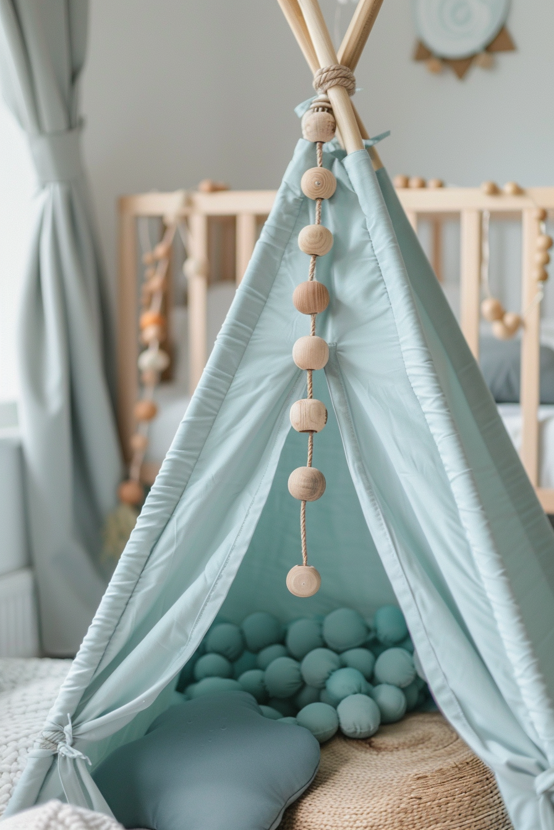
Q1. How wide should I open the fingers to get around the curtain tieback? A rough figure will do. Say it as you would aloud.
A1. Nine centimetres

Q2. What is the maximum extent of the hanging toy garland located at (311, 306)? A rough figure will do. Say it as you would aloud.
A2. Seventy centimetres

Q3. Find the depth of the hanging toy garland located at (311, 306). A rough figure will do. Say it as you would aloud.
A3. One hundred fifty centimetres

